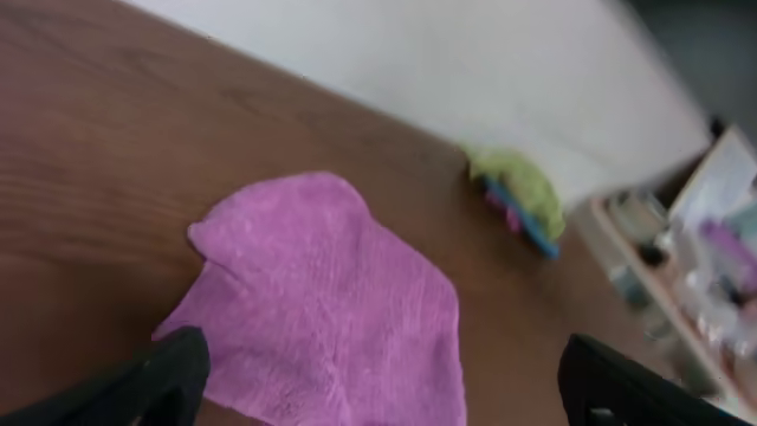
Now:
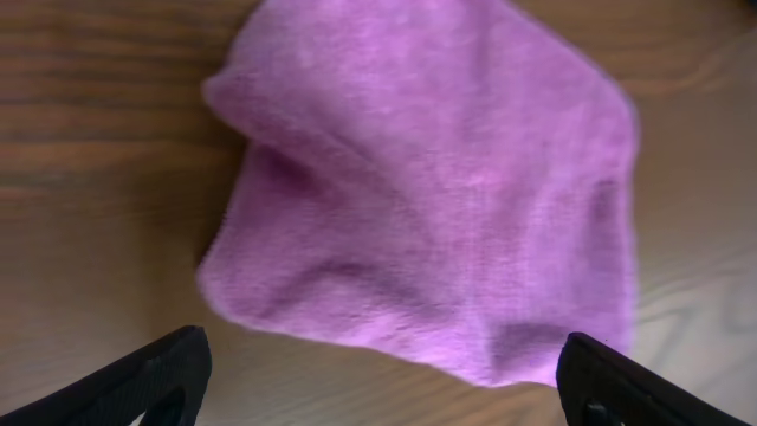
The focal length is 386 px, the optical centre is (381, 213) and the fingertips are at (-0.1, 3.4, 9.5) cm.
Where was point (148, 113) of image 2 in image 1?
[146, 239]
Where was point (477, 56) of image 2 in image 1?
[354, 245]
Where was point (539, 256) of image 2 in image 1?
[396, 377]
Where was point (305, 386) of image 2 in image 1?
out of view
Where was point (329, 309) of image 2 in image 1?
[238, 376]
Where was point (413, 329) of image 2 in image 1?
[296, 398]
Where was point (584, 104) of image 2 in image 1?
[423, 280]
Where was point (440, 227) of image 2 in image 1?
[322, 342]
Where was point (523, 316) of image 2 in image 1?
[384, 420]
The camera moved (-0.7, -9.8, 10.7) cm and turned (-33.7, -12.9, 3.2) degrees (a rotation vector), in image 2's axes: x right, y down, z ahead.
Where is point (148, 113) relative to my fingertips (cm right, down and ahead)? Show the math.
In image 1: (146, 239)
Lens distortion: small
Corrected for the turn = (146, 239) rotated by (33.7, 12.9, -3.2) degrees = (228, 14)
Shift in y = 14 - 113 = -99 px
Pixels from centre = 14 - 213 = -199 px
Depth = (focal length * move down - pixels from centre * move ahead) / shift = (386 * (-9.8) - (-199) * 10.7) / (-99) = (-3782.8 - (-2129.3)) / (-99) = -1653.5 / (-99) = 16.7 cm
Right of the camera = (x - centre x) * depth / focal length = (148 - 381) * 16.7 / 386 = -10.1 cm
Down from the camera = (y - centre y) * depth / focal length = (113 - 213) * 16.7 / 386 = -4.3 cm
From the fingertips = (right, down, depth) - fingertips = (-10.1, -4.3, 16.7) - (-0.1, 3.4, 9.5) = (-10.0, -7.7, 7.2) cm
Would the fingertips close on that exact spot? no
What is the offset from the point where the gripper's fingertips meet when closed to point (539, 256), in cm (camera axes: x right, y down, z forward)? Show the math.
In image 1: (396, 377)
Lens distortion: small
Corrected for the turn = (396, 377) rotated by (33.7, 12.9, -3.2) degrees = (487, 137)
Shift in y = 137 - 256 = -119 px
Pixels from centre = 137 - 213 = -76 px
Depth = (focal length * move down - pixels from centre * move ahead) / shift = (386 * (-9.8) - (-76) * 10.7) / (-119) = (-3782.8 - (-813.2)) / (-119) = -2969.6 / (-119) = 25.0 cm
Right of the camera = (x - centre x) * depth / focal length = (539 - 381) * 25.0 / 386 = 10.2 cm
Down from the camera = (y - centre y) * depth / focal length = (256 - 213) * 25.0 / 386 = 2.8 cm
From the fingertips = (right, down, depth) - fingertips = (10.2, 2.8, 25.0) - (-0.1, 3.4, 9.5) = (10.3, -0.6, 15.5) cm
Would the fingertips close on that exact spot? no
